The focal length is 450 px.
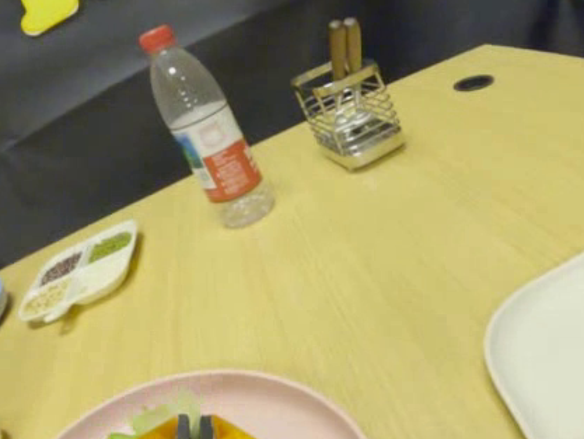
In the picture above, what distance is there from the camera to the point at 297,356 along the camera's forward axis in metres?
0.277

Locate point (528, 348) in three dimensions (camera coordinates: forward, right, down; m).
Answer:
(0.200, 0.125, 0.074)

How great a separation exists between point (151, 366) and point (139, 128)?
1.859 ft

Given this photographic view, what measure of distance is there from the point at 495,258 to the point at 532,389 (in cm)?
12.3

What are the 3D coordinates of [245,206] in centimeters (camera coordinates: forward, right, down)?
(45.9, -4.7, -1.5)

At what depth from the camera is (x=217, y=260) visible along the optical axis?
17.09 inches

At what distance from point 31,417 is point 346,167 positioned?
429mm

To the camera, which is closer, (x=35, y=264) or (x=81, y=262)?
(x=81, y=262)

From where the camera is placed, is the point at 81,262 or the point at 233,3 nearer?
the point at 81,262

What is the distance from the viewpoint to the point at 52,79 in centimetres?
68.4

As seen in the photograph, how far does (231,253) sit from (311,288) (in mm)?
125

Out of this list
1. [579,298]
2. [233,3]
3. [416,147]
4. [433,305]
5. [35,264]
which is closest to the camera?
[579,298]

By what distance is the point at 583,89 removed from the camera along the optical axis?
0.428 m

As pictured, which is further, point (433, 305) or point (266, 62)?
point (266, 62)

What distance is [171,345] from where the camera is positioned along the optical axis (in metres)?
0.335

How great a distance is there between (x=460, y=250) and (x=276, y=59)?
60.6 cm

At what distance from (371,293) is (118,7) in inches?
27.68

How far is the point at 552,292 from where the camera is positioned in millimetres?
222

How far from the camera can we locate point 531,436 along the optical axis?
0.153 meters

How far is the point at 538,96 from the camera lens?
18.17 inches

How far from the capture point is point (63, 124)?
0.715 m

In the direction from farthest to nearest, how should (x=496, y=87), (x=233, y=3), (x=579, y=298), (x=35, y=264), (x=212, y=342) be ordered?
(x=233, y=3), (x=35, y=264), (x=496, y=87), (x=212, y=342), (x=579, y=298)

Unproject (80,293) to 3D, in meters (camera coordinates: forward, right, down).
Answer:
(0.440, -0.224, 0.093)
